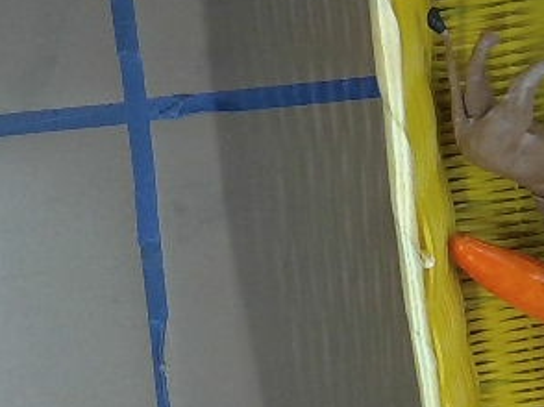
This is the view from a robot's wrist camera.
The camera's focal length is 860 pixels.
point column 91, row 230 → point column 184, row 346 length (inches) = 2.9
3D distance between point column 206, row 139 and point column 439, row 26 (inches) = 4.4
distance point column 469, row 370 to point column 474, row 36 (inches) = 6.0
depth reading for point column 272, row 378 (inches) = 16.6
depth at point column 469, row 370 (inches) = 16.0
point column 206, row 139 depth from viewpoint (inches) = 15.4
point column 91, row 230 observed depth (inches) = 15.5
